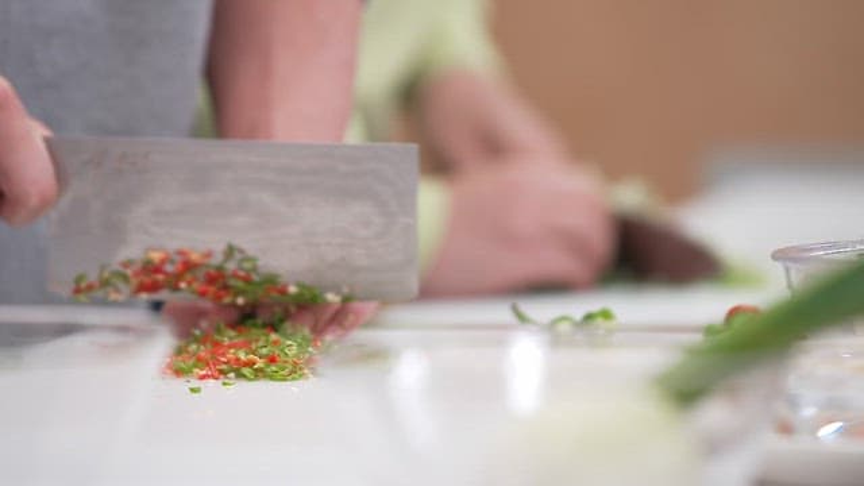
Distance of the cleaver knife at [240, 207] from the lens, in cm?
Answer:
The cleaver knife at [240, 207] lies at roughly 115.7 cm from the camera.
